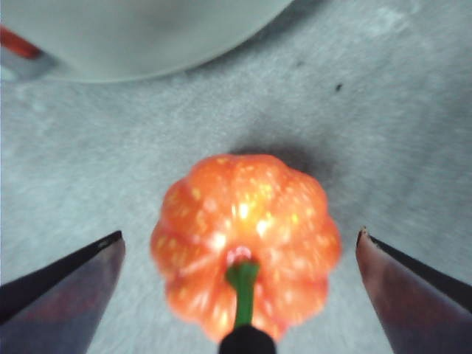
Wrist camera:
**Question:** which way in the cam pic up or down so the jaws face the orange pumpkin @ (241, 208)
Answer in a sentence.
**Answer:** It's up.

